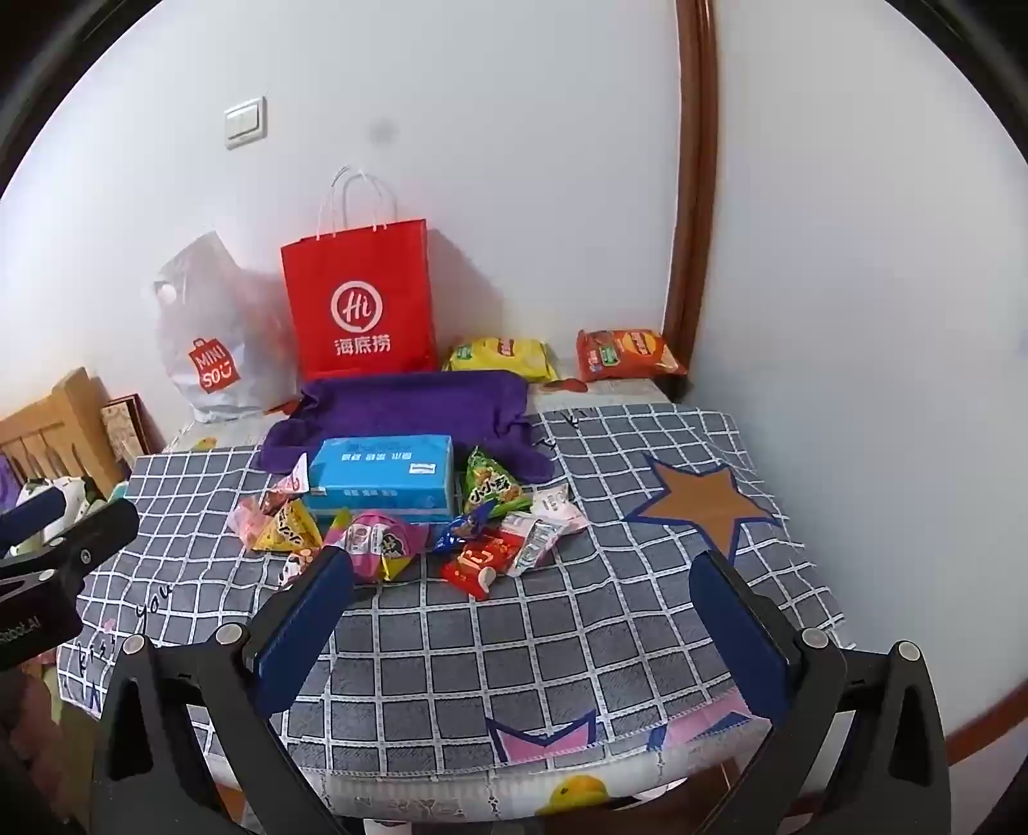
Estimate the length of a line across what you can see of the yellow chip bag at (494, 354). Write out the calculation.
Physical span ≈ 16.3 cm
Opposite edges: (454, 349), (549, 363)
Apparent span = √((549 − 454)² + (363 − 349)²) = 96 px
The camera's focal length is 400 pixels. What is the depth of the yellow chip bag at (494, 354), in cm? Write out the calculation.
Depth = focal length × physical span / apparent span = 400 × 16.3 / 96 = 67.9 cm
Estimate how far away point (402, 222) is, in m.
0.56
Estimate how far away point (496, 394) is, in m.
0.59
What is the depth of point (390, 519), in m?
0.32
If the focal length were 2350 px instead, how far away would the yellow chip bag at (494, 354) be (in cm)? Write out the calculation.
Depth = focal length × physical span / apparent span = 2350 × 16.3 / 96 = 399.0 cm
